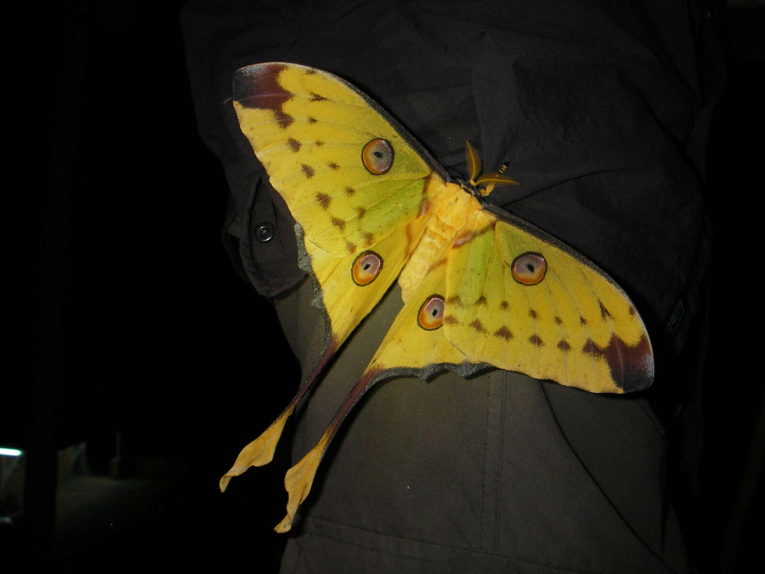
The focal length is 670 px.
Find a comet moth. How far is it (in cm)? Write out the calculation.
Location: (427, 254)
Endpoints: (235, 109), (622, 392)
Size in the image = sqrt((622 - 235)^2 + (392 - 109)^2) = 479 px
Actual size ≈ 14.0 cm
Distance from the camera = focal length * actual size / size in the image = 670 * 14.0 / 479 = 19.6 cm
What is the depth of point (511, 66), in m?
0.195
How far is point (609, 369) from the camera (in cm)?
18.0
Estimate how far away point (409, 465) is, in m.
0.206
